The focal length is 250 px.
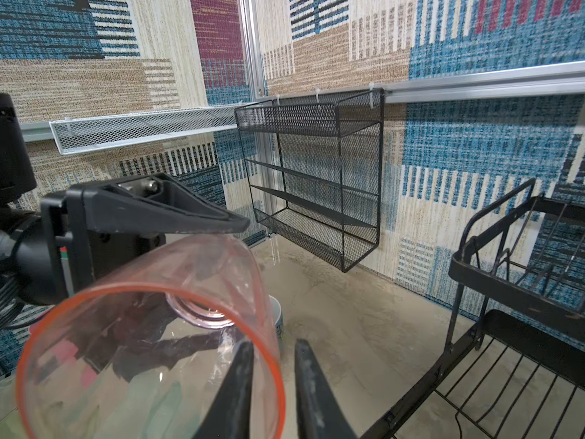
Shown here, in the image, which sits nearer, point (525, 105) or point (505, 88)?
point (505, 88)

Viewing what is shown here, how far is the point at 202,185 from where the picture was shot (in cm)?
69.5

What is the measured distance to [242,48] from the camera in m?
0.676

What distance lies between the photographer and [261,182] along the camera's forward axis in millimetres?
833

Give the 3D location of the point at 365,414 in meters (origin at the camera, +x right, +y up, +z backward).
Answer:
(0.101, -0.255, -0.357)

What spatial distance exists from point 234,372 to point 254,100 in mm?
759

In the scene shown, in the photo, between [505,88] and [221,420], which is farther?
[505,88]

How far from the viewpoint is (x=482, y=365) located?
0.408 metres

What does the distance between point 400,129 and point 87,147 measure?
0.615 metres

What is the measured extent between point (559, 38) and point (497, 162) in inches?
5.92

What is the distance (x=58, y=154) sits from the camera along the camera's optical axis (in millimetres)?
465

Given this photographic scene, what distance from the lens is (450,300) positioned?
531 millimetres

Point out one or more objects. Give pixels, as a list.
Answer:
- light-blue mug (276,315)

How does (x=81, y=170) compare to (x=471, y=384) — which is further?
(x=81, y=170)

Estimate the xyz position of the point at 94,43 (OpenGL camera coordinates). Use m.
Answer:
(-0.396, 0.329, -0.460)

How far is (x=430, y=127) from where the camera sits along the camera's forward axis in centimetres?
46.1

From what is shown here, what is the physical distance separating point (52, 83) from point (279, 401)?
641mm

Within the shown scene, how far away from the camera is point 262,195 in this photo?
83.2cm
